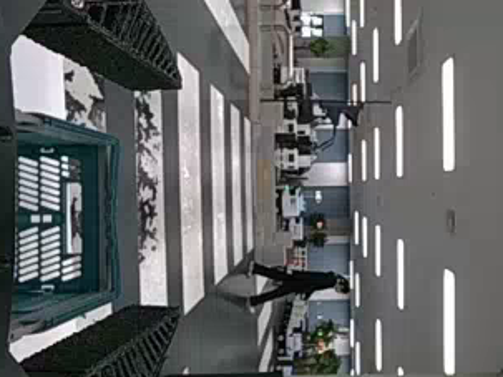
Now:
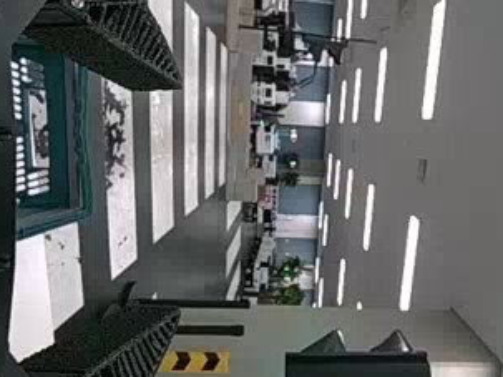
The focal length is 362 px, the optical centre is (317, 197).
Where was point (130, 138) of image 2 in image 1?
[161, 212]
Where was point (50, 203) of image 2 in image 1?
[82, 287]
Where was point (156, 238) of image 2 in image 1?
[187, 309]
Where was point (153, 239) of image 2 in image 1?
[184, 311]
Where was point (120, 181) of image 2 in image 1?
[152, 254]
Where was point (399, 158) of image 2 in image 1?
[425, 211]
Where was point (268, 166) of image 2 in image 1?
[295, 229]
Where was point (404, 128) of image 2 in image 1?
[427, 181]
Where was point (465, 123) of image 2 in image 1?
[489, 172]
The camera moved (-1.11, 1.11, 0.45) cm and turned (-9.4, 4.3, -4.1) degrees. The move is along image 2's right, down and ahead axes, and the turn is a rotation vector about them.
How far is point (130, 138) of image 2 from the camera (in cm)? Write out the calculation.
Match in image 1: (161, 212)
Lens distortion: small
With the camera's turn undone = (161, 212) rotated by (9.4, -4.3, 4.1) degrees = (127, 139)
Shift in x = 127 - 130 = -3 px, too small to triangulate
Depth ≈ 255.8 cm
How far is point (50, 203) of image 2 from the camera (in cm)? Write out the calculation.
Match in image 1: (82, 287)
Lens distortion: small
With the camera's turn undone = (82, 287) rotated by (9.4, -4.3, 4.1) degrees = (44, 211)
Shift in y = 211 - 203 = 8 px, too small to triangulate
Depth ≈ 42.1 cm
